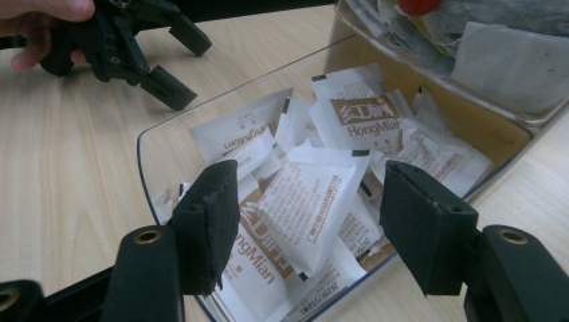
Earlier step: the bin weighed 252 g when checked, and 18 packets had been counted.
> What's the distance to the container located at column 487, row 132 from the camera position in meters? Number only.
0.149
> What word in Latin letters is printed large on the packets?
HongMian
> How far apart are the container located at column 487, row 132 and the spot at pixel column 565, row 207 in real space, point to point in meters? Number only.
0.147
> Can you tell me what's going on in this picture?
Black gripper fingers are held over a clear bin full of small white packets with brown printing, on a light wood-look table, while a hand holds another black device nearby.
> Depth estimate for the wooden table located at column 66, row 181, please. (Unit: meters) Number only.
0.203
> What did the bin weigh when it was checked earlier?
The bin weighed 252 g.
> Tell me the distance from the viewpoint to the spot at pixel column 108, row 168. (Unit: meters) Number only.
0.213
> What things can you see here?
Packets, clear bins, black gripper fingers, a hand, a table
